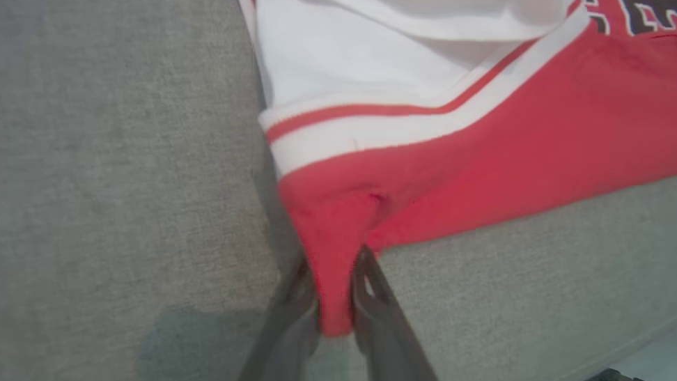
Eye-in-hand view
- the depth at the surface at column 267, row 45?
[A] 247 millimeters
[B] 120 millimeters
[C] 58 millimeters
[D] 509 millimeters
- [B] 120 millimeters
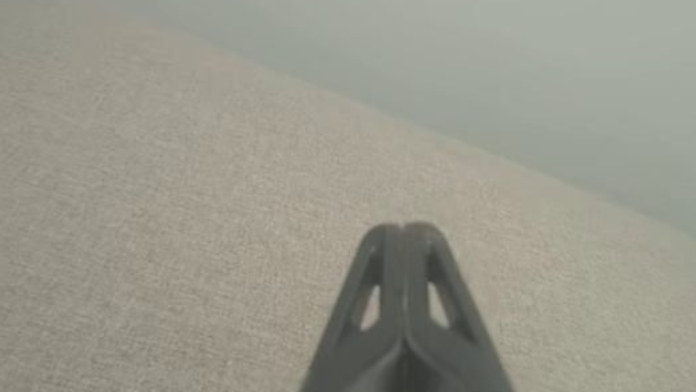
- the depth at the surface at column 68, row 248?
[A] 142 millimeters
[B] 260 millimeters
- [B] 260 millimeters
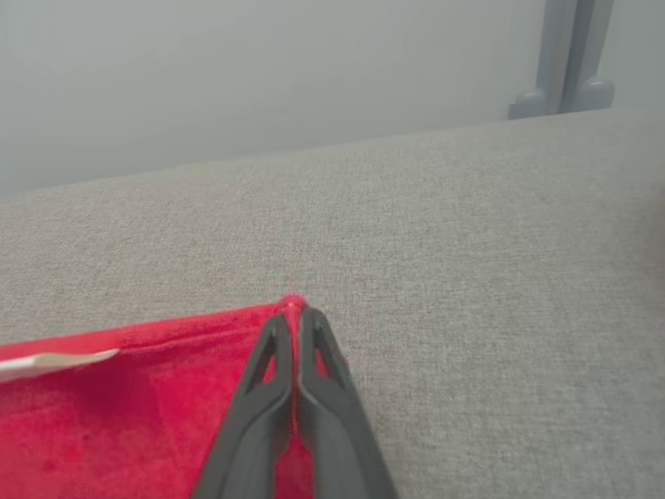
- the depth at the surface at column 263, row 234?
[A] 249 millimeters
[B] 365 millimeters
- [A] 249 millimeters
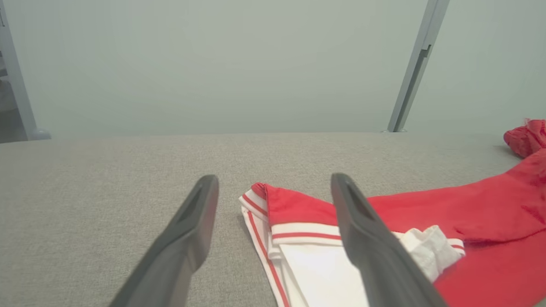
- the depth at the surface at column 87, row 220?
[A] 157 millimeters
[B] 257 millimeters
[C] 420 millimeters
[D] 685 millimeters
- [B] 257 millimeters
